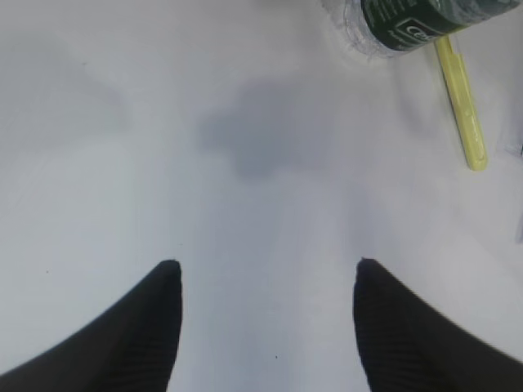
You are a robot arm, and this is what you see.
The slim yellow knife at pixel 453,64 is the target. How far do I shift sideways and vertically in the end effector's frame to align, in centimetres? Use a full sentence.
It's 13.4 centimetres right and 4.7 centimetres up in the gripper's frame.
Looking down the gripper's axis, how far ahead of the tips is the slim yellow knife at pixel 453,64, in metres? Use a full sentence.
Along where the gripper points, the separation between its tips and the slim yellow knife at pixel 453,64 is 0.202 metres.
